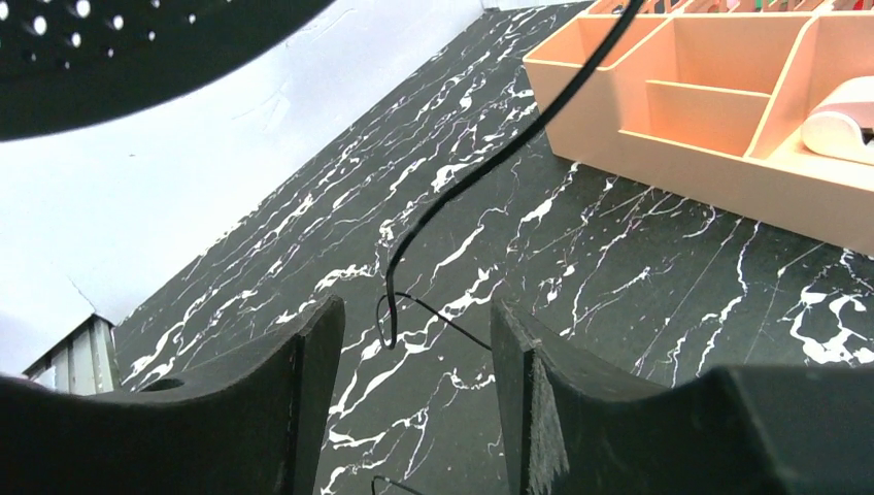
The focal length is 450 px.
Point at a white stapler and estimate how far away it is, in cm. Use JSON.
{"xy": [836, 128], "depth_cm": 22.7}
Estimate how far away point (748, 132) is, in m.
0.26
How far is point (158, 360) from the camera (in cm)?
43.6
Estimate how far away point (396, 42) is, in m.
0.68
